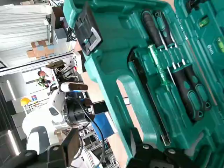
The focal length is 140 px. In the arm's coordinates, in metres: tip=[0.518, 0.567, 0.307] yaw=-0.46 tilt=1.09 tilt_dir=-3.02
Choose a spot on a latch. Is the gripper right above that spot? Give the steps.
Latch: pixel (87, 31)
Going straight down, the gripper lands at: (158, 103)
Error right in the image: about -0.067 m
Error up in the image: about 0.094 m
Image right, in the arm's axes = (cos(yaw), sin(yaw)) = (cos(-0.46), sin(-0.46)) = (0.896, -0.444)
Image up, in the arm's axes = (-sin(yaw), cos(yaw)) = (0.444, 0.896)
Move = error right * image right + error up * image up = -0.067 * (0.896, -0.444) + 0.094 * (0.444, 0.896) = (-0.018, 0.114) m
Target = tip + move = (0.518, 0.567) + (-0.018, 0.114) = (0.500, 0.681) m
Length of the move = sqrt((-0.018)^2 + 0.114^2) = 0.115 m
Lined up (within 0.02 m)? 0.115 >= 0.02, so no
